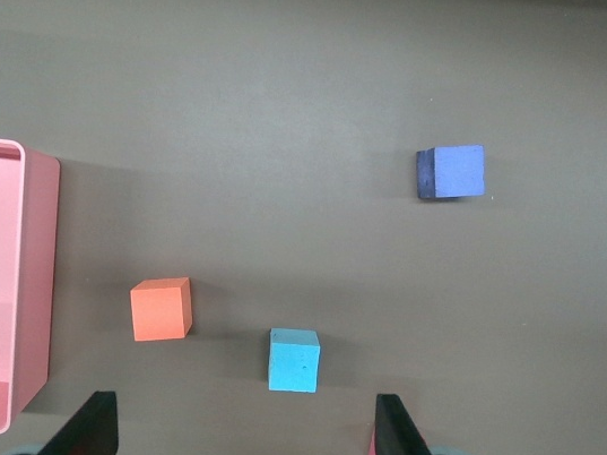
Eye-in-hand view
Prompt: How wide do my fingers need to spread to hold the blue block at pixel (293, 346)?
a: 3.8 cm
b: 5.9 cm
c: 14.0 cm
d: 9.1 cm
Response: b: 5.9 cm

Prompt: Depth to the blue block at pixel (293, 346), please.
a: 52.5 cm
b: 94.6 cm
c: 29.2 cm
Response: a: 52.5 cm

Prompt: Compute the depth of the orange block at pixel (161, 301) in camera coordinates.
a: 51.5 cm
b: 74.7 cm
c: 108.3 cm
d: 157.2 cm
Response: a: 51.5 cm

